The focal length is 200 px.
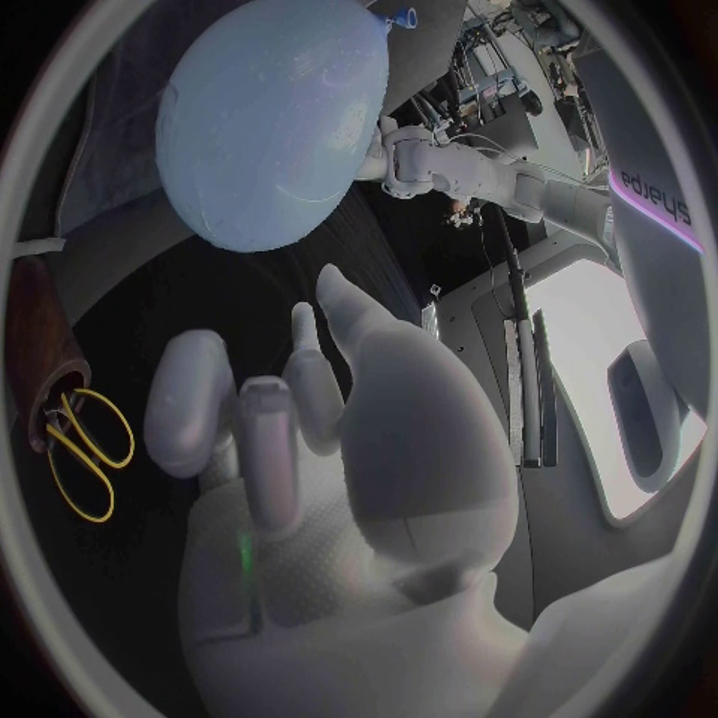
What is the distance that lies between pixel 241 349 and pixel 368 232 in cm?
205.3

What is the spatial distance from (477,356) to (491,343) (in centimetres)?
19.6

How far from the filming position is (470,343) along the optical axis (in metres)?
2.127

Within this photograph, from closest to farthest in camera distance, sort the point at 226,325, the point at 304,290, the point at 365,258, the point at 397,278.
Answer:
1. the point at 226,325
2. the point at 304,290
3. the point at 365,258
4. the point at 397,278

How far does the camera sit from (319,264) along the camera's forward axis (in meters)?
1.190

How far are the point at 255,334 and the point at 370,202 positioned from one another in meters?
2.698

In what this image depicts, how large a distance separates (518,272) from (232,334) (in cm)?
101.6

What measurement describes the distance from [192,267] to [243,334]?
0.274 meters

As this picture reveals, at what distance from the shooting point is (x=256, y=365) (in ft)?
2.234

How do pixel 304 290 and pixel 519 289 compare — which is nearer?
pixel 519 289

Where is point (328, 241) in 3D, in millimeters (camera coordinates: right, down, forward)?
(-184, -684, 1366)

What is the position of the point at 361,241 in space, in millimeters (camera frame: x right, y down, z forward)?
(78, -953, 1913)

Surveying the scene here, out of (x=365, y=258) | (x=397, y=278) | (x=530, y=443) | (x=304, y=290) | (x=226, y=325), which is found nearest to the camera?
(x=530, y=443)

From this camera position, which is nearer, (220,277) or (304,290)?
(220,277)

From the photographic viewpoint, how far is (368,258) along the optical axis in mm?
1929

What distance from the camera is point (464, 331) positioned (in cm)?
232.0

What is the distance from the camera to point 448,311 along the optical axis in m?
2.834

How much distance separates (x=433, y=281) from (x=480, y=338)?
4.255 feet

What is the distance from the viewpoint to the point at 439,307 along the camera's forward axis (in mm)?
3074

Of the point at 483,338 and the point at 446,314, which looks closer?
the point at 483,338

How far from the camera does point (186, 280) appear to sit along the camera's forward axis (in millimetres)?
512

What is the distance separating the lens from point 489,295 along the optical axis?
227.6cm

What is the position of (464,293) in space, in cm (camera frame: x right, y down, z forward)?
(169.5, -79.3, 274.9)
